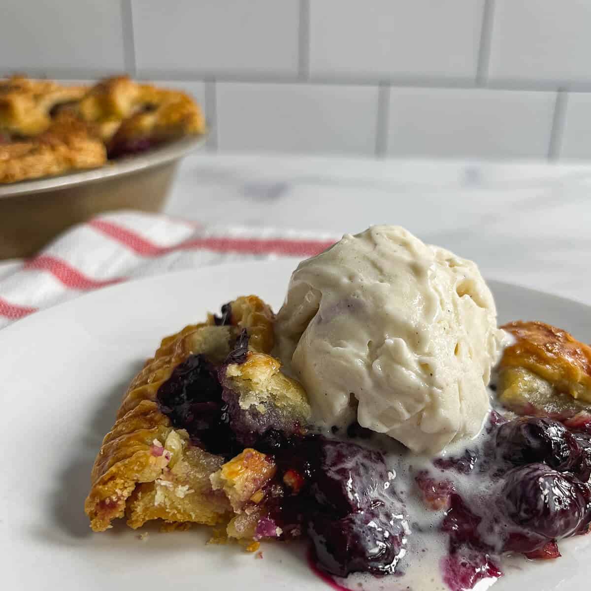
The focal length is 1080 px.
A gripper closing on the scoop of vanilla ice cream at (393, 337) needs an opening of about 2 inches.
Along the camera's viewing axis, the baked lattice crust at (168, 449) is 11 inches out.
